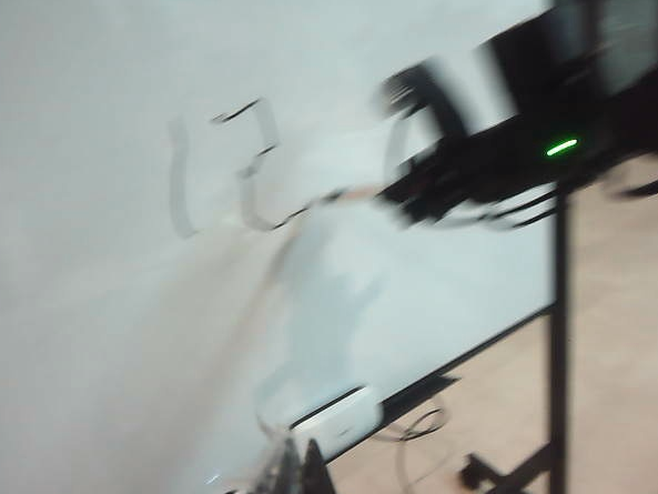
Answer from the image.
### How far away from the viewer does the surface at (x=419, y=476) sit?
About 1419 mm.

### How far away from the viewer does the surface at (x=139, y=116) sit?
About 460 mm.

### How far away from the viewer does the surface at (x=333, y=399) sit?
About 664 mm.

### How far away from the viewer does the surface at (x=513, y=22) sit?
About 695 mm.

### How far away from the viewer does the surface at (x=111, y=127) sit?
About 450 mm.

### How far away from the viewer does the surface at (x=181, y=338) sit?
About 531 mm.

